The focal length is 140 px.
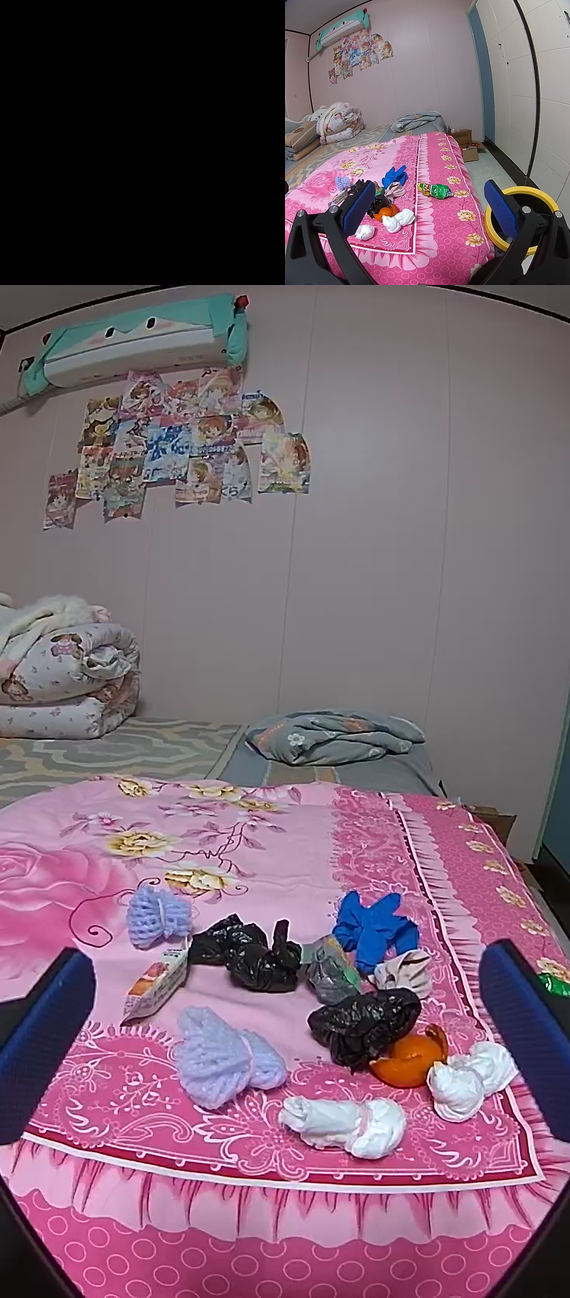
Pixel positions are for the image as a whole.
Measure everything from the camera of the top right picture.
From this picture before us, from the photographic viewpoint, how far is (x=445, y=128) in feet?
6.16

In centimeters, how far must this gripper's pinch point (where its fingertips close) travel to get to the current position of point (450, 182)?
36.3

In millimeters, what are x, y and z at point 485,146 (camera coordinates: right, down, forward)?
(895, 66, 1930)

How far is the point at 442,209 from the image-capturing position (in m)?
0.34

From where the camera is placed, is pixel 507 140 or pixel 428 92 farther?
pixel 428 92

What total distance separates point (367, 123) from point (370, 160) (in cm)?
143.5

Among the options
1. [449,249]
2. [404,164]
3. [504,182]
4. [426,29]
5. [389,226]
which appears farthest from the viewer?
[426,29]

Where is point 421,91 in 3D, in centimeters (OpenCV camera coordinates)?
(-8.8, -70.0, 176.6)

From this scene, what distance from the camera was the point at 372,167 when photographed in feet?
2.11

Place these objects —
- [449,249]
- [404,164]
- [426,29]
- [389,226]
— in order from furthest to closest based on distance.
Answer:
[426,29] > [404,164] > [389,226] > [449,249]

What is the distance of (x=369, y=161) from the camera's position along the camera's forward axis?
0.71 meters

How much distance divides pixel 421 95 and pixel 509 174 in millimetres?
1493

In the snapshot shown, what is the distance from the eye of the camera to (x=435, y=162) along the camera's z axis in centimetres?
60.3

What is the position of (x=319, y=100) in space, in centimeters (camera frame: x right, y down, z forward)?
(-201.3, -76.7, 181.1)

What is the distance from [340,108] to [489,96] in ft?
6.33

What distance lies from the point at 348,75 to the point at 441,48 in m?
1.48

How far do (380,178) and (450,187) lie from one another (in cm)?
29.4

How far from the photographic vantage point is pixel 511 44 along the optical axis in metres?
0.71

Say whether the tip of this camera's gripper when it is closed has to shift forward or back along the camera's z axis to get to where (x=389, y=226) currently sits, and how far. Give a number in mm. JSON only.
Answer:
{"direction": "forward", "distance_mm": 135}

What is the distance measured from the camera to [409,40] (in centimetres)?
148.5

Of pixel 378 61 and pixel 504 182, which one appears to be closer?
pixel 504 182

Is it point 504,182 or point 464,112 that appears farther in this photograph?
point 464,112

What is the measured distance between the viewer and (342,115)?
138.4 cm

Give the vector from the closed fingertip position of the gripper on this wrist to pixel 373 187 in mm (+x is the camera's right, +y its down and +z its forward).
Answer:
(-52, 3, -23)

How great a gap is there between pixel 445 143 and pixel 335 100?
208.2cm

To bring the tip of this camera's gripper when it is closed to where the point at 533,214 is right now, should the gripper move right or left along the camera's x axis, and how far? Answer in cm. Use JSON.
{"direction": "right", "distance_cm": 6.0}
